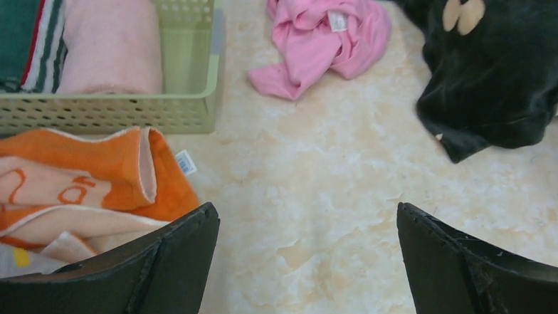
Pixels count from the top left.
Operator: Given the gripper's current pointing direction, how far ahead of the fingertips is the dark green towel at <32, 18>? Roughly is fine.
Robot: Estimated 0.28m.
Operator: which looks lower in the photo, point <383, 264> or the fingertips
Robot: In the photo, point <383, 264> appears lower than the fingertips.
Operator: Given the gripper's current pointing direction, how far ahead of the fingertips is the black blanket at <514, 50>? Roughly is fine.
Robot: Estimated 0.27m.
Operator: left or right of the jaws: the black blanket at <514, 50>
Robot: I'm going with right.
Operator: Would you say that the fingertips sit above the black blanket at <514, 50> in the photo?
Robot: No.
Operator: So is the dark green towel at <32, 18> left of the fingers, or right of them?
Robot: Looks like left.
